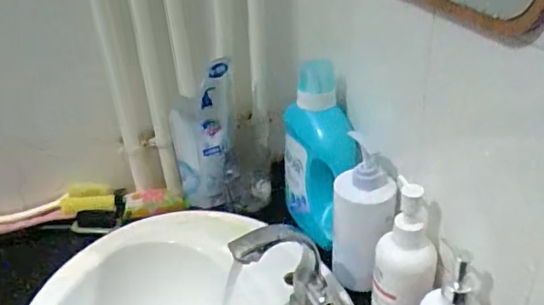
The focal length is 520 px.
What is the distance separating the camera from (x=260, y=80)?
940 mm

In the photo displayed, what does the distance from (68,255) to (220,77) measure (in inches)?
15.42

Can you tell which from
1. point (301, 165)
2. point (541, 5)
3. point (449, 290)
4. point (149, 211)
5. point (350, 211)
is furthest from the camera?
point (149, 211)

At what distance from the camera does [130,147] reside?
95.2cm

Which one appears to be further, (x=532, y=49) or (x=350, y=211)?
(x=350, y=211)

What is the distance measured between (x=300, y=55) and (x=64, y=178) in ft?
1.67

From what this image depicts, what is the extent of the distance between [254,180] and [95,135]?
299mm

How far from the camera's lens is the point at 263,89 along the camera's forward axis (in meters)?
0.96

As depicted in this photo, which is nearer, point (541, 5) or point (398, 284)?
point (541, 5)

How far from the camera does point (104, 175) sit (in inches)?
39.14

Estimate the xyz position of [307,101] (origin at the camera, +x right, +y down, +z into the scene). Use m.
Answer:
(0.052, -0.075, 0.772)

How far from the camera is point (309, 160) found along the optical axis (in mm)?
791

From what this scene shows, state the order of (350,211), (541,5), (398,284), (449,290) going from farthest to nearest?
(350,211) > (398,284) > (449,290) > (541,5)

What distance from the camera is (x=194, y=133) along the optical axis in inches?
35.35

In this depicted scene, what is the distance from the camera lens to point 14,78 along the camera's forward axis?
34.38 inches

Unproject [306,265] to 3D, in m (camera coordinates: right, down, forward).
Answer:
(0.044, 0.145, 0.667)

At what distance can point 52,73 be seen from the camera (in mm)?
862

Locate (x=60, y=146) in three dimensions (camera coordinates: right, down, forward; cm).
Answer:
(-39.1, -1.0, 96.2)

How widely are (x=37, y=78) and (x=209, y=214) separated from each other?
366 millimetres

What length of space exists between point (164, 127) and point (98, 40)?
0.20 meters

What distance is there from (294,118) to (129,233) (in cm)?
32.9

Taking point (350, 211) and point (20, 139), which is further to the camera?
point (20, 139)

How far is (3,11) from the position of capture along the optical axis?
30.29 inches
